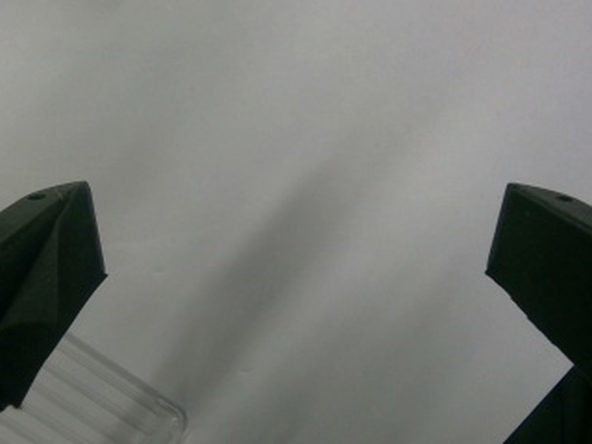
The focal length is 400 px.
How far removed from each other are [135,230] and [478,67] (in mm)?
153

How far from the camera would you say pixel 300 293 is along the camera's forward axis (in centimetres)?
16.8

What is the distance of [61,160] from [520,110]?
0.187 meters

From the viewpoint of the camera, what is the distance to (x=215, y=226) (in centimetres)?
16.2

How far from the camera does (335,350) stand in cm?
17.1

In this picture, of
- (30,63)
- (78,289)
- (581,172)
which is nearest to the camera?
(78,289)

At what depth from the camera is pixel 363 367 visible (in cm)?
17.3

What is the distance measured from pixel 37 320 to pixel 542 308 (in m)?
0.095

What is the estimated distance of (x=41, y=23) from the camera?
0.484 feet

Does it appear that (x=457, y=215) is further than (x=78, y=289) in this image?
Yes

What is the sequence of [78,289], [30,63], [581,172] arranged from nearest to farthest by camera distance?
[78,289] < [30,63] < [581,172]

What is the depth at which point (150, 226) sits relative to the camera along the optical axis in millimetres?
159

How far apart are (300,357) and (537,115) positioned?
141mm

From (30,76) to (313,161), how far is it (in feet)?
0.379

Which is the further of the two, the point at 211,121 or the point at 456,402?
the point at 456,402

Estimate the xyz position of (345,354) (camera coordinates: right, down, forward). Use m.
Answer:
(0.021, 0.056, 0.172)

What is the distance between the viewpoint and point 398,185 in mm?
167

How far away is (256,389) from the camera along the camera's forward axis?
17.0 centimetres

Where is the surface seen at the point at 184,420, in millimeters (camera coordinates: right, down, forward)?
(-48, 85, 168)

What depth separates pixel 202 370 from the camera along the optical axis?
167 millimetres

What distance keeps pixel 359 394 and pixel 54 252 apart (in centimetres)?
14.3

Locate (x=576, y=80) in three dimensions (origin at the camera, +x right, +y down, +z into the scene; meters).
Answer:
(0.115, -0.058, 0.169)

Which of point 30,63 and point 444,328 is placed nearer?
point 30,63
